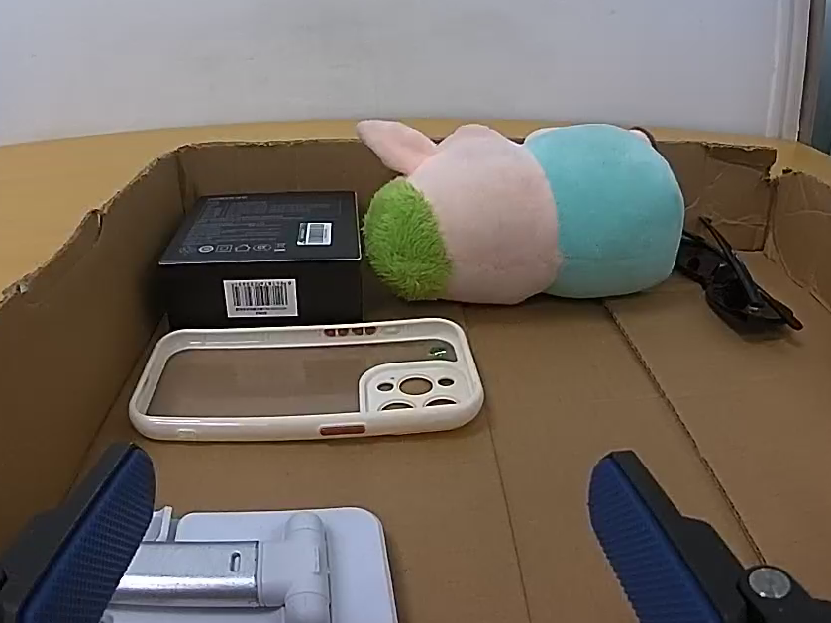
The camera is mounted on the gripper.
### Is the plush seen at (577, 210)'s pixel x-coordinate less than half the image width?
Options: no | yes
no

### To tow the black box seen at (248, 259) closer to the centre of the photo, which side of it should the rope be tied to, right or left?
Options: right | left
right

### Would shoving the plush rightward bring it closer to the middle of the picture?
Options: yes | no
no

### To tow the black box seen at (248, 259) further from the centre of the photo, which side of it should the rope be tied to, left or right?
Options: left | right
left

